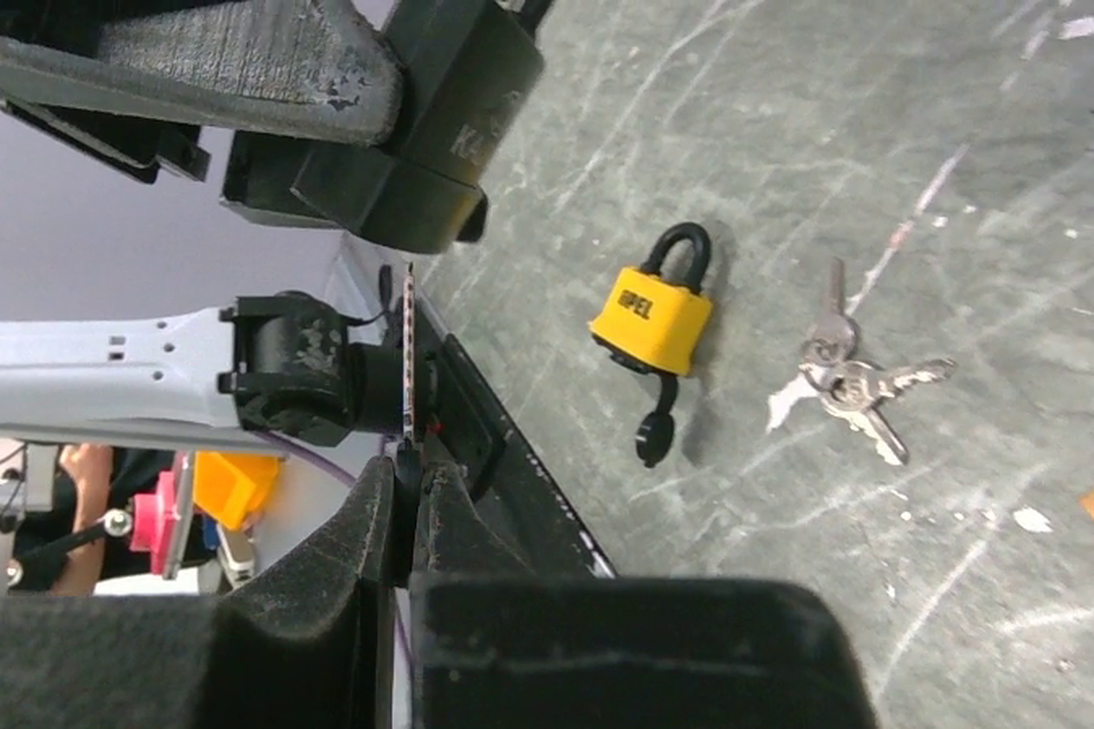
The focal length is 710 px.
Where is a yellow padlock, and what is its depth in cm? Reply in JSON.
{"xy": [655, 315], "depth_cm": 29.9}
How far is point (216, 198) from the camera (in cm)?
67.6
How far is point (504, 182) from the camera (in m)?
0.48
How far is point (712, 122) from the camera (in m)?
0.32
